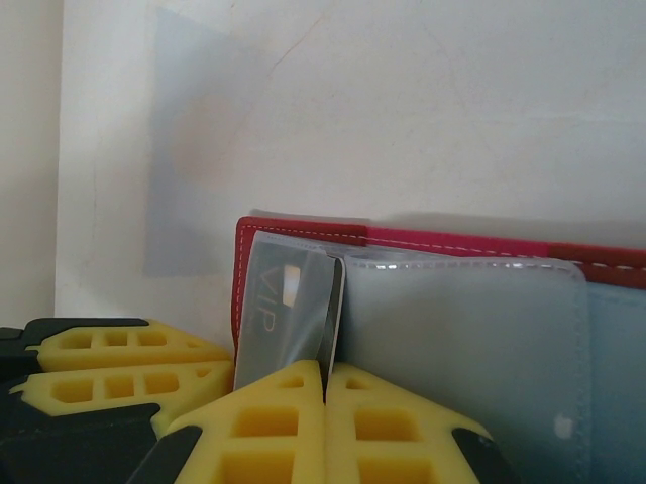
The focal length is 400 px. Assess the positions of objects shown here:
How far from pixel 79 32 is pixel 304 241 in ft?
1.389

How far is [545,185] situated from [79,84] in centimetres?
45.3

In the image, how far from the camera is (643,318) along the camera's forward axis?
57 millimetres

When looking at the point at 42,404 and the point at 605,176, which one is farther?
the point at 42,404

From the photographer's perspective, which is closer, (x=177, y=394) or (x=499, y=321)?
(x=499, y=321)

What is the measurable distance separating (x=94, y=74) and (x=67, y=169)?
146mm

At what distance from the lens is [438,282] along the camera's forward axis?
8.0 cm

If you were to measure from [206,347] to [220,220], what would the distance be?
0.049 meters

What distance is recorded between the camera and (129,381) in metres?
0.119

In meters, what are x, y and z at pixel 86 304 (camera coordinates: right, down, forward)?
(-0.212, 0.056, 0.355)

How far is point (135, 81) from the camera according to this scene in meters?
0.248

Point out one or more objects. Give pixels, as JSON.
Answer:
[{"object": "clear sleeve", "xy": [464, 332]}]

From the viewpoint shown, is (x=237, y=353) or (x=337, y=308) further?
(x=237, y=353)

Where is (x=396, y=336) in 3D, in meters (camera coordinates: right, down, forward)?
(0.016, 0.021, 0.086)

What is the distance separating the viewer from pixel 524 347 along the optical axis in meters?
0.068

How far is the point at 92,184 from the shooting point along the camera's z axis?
33.9 cm

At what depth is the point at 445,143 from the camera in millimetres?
84

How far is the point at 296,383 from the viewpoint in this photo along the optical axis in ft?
0.266
